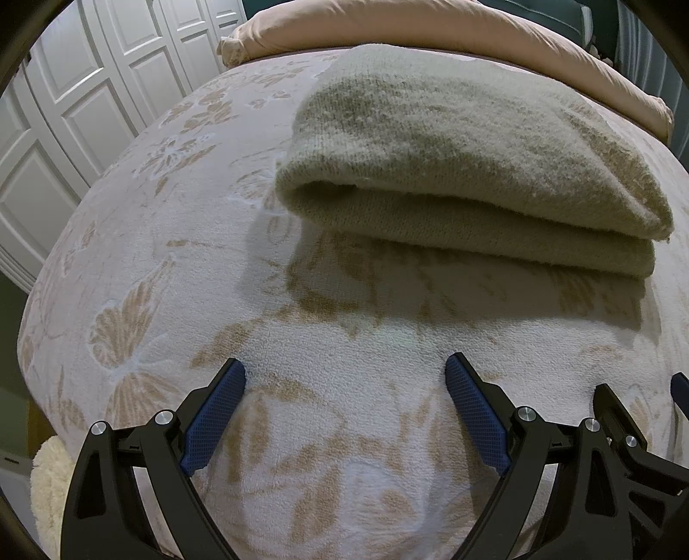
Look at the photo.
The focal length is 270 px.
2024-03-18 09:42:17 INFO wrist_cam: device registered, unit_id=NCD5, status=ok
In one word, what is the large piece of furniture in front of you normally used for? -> Sleeping
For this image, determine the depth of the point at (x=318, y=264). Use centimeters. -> 12.3
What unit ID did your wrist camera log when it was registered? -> The logged unit ID is NCD5.
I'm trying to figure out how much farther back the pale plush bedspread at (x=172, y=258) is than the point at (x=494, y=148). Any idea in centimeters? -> 4.5
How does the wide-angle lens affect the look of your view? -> Straight edges look curved.
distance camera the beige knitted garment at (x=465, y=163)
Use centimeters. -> 8.5
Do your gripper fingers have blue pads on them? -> Yes, they have blue pads.
